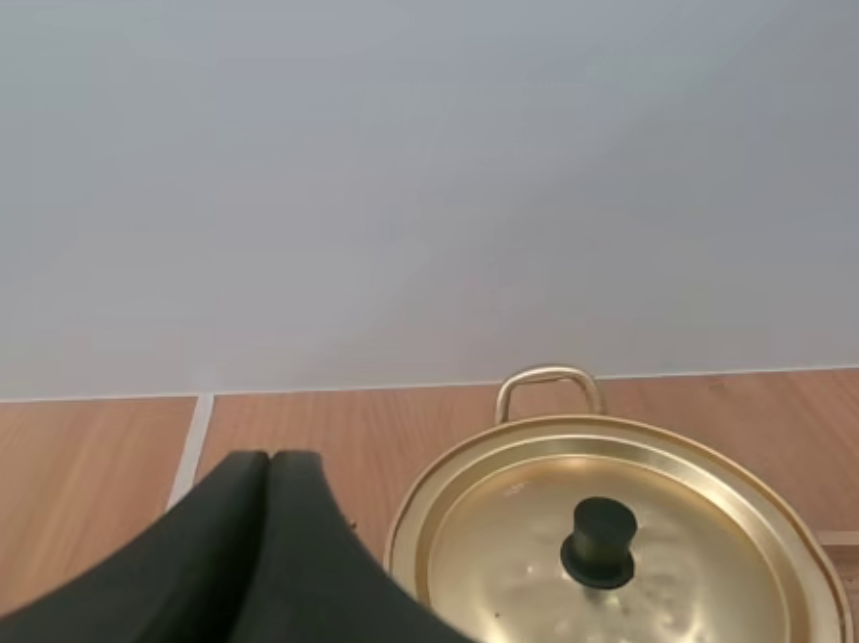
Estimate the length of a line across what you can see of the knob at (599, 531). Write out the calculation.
Physical size ≈ 3.3 cm
Edges: (596, 587), (601, 497)
Size in the image = sqrt((601 - 596)^2 + (587 - 497)^2) = 90 px
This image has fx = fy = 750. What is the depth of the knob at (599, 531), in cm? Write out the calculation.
Depth = focal length * physical size / size in the image = 750 * 3.3 / 90 = 27.5 cm
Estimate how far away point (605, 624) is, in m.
0.266
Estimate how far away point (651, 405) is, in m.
0.467
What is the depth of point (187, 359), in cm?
50.2
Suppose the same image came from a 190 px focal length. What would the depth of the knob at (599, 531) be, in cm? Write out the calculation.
Depth = focal length * physical size / size in the image = 190 * 3.3 / 90 = 7.0 cm
